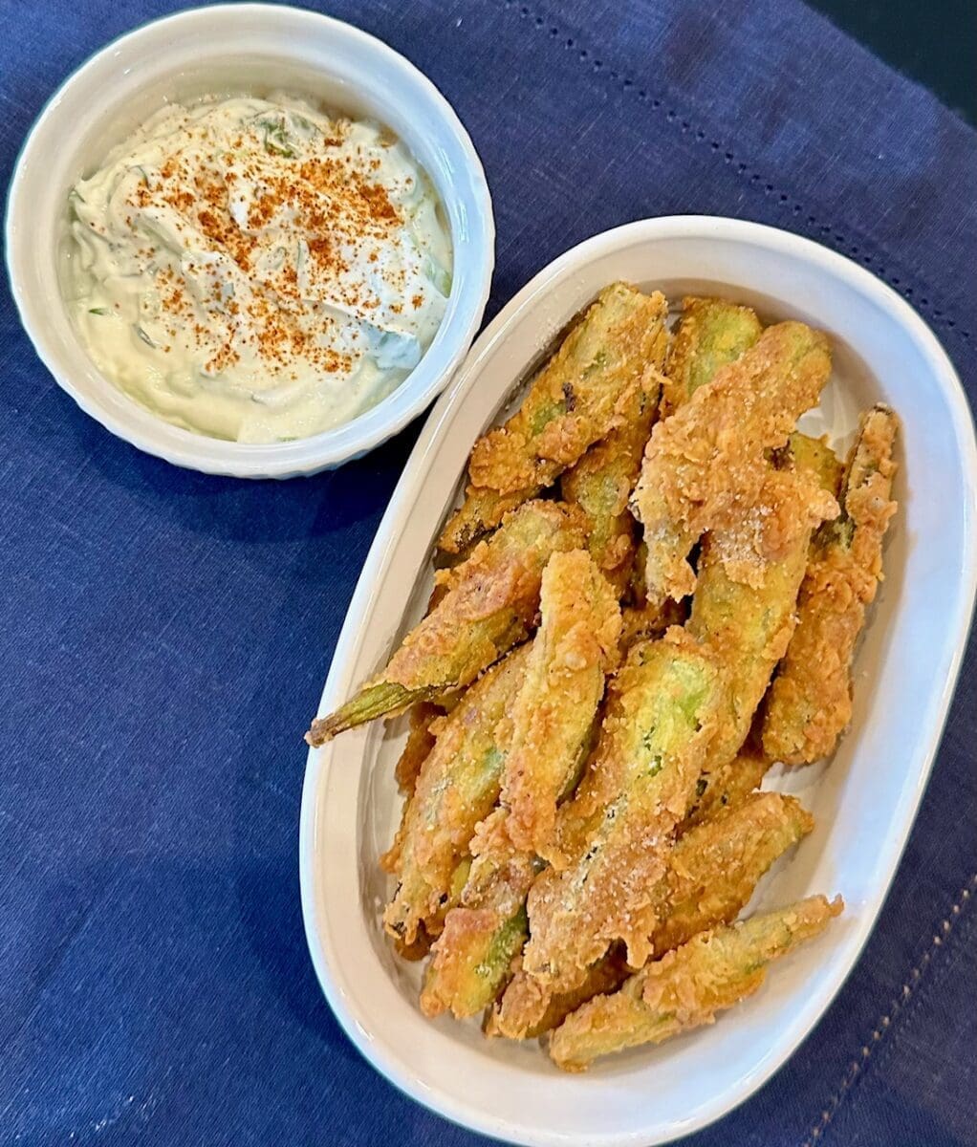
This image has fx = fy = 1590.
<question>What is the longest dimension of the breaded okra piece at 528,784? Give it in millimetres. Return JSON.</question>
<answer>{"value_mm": 94}</answer>
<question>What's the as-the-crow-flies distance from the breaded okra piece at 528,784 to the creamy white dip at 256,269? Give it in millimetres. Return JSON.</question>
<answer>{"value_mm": 114}</answer>
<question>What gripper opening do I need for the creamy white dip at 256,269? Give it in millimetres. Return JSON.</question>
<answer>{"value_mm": 74}</answer>
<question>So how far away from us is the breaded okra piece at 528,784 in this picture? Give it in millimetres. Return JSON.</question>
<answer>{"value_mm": 309}</answer>
